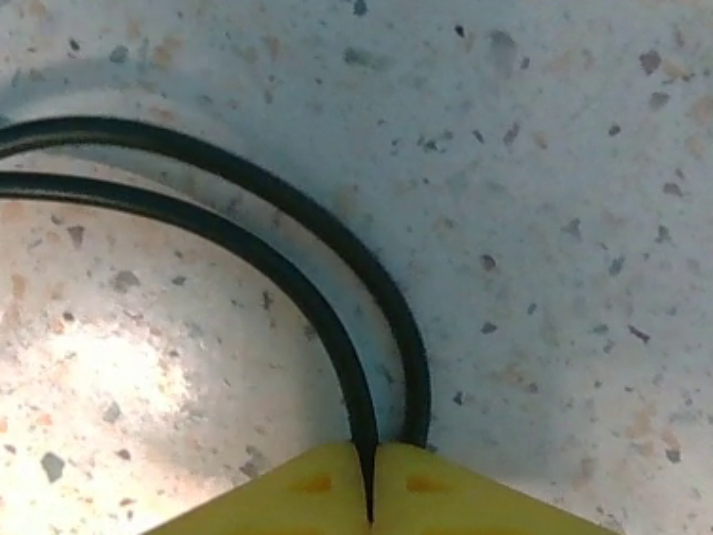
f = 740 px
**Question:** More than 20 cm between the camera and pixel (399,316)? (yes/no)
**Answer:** no

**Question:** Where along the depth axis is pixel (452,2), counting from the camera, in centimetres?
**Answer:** 8.2 cm

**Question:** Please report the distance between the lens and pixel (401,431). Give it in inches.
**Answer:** 3.8 in

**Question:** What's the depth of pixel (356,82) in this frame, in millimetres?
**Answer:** 85 mm

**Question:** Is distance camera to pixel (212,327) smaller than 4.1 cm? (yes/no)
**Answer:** no

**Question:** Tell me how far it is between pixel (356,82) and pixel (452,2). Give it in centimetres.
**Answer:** 1.4 cm

